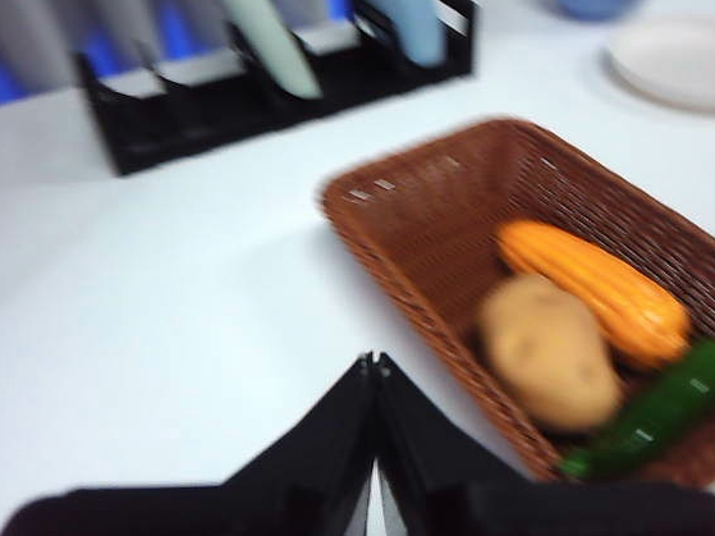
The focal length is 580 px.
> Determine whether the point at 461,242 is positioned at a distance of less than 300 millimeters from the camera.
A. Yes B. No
B.
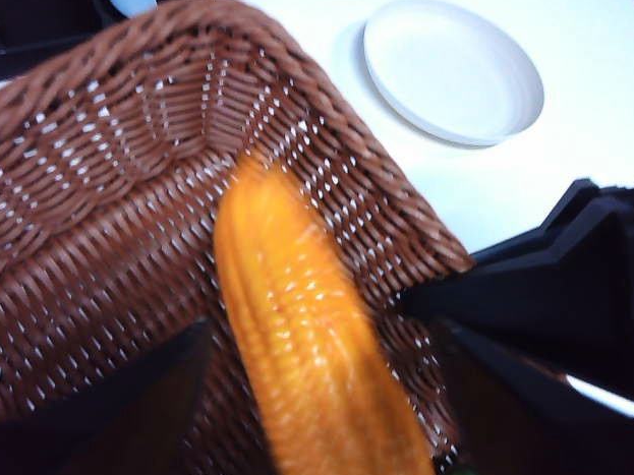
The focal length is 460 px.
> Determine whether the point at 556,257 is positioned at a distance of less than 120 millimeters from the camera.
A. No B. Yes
A.
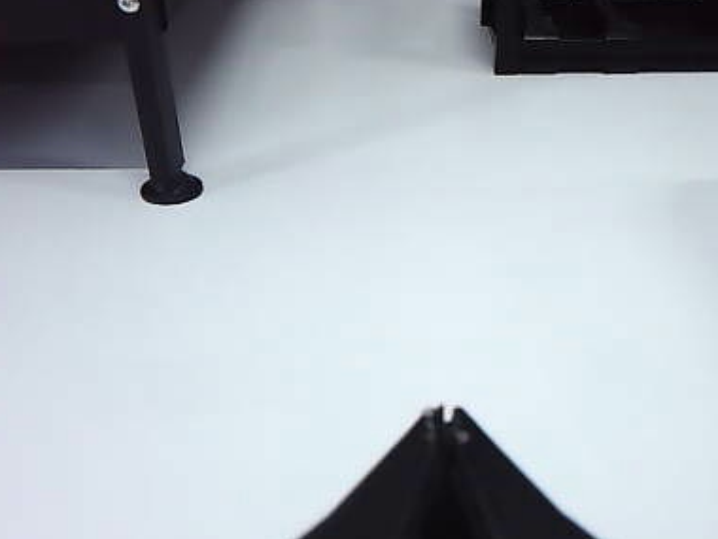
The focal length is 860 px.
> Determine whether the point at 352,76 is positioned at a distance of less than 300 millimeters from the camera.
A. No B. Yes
A.
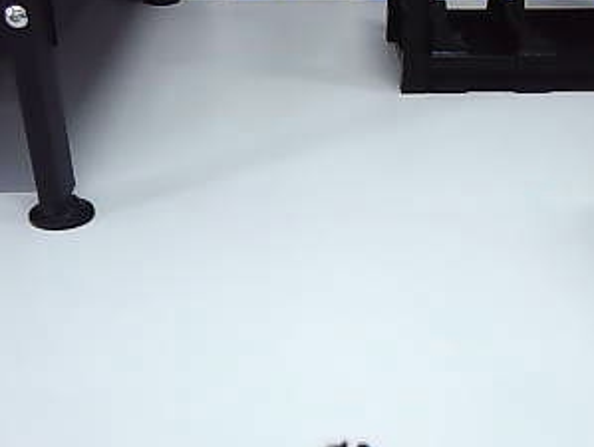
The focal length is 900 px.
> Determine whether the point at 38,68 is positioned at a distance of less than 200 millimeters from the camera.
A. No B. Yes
A.
